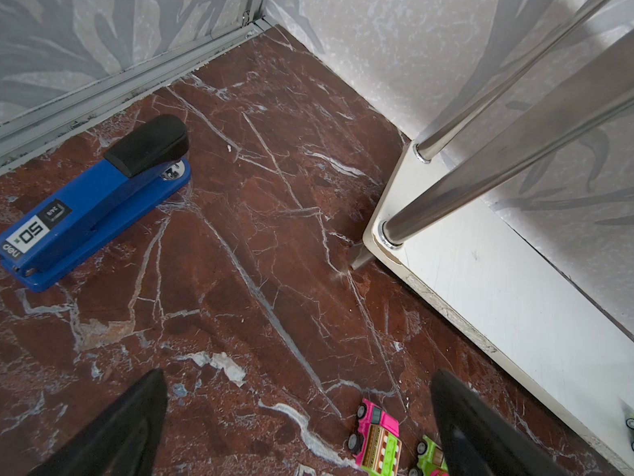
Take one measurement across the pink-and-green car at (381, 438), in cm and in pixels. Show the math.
True size ≈ 4.0 cm
Endpoints: (351, 434), (400, 442)
Apparent size = √((400 − 351)² + (442 − 434)²) = 50 px
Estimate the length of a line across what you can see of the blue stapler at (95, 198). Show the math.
True size ≈ 4.9 cm
Endpoints: (78, 175), (120, 231)
Apparent size = √((120 − 78)² + (231 − 175)²) = 70 px
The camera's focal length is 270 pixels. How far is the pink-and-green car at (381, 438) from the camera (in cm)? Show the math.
Depth = focal length × true size ÷ apparent size = 270 × 4.0 ÷ 50 = 21.6 cm
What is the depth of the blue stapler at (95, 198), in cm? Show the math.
Depth = focal length × true size ÷ apparent size = 270 × 4.9 ÷ 70 = 18.9 cm
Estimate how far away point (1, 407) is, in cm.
16.0
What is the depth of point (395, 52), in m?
0.47
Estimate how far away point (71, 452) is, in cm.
6.2
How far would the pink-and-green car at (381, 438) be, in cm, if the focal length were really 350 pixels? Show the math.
Depth = focal length × true size ÷ apparent size = 350 × 4.0 ÷ 50 = 28.0 cm
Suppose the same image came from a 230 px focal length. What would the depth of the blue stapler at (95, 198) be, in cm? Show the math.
Depth = focal length × true size ÷ apparent size = 230 × 4.9 ÷ 70 = 16.1 cm
